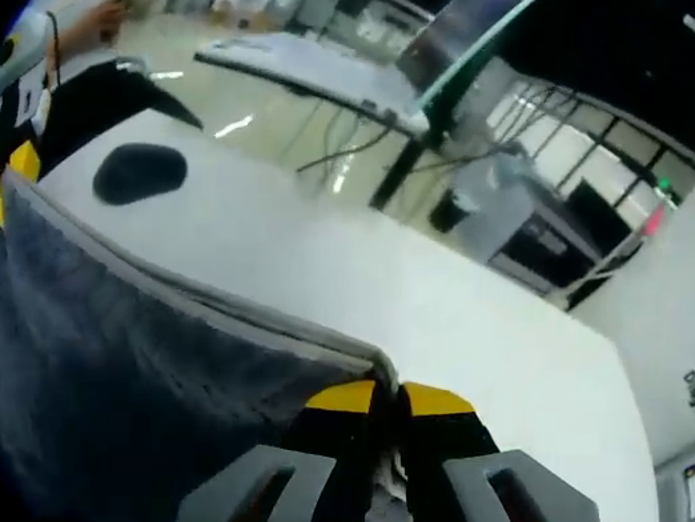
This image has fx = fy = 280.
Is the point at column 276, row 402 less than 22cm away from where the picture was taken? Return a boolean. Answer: true
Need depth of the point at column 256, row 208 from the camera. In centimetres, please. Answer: approx. 26.1cm
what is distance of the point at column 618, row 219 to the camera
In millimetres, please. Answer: approx. 1853mm
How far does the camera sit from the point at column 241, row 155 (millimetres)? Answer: approx. 305mm
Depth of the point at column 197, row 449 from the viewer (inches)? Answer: approx. 4.2in
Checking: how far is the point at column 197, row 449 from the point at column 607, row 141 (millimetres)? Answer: approx. 4322mm
